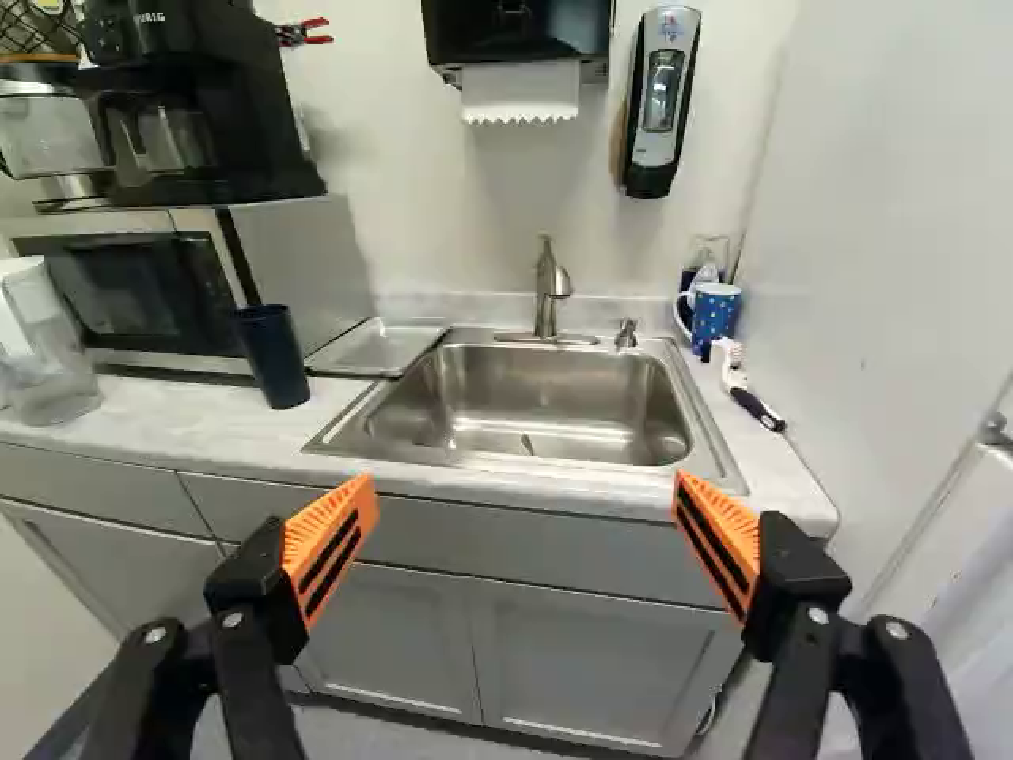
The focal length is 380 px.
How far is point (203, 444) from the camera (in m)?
0.57
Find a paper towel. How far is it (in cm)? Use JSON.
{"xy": [523, 91], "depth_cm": 62.1}
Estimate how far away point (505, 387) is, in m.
0.93
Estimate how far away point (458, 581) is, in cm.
60.7
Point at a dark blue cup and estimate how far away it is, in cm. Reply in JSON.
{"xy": [274, 357], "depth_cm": 61.0}
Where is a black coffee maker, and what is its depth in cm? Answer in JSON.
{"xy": [208, 105], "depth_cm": 62.5}
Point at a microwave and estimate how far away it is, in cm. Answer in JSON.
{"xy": [133, 287], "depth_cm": 68.2}
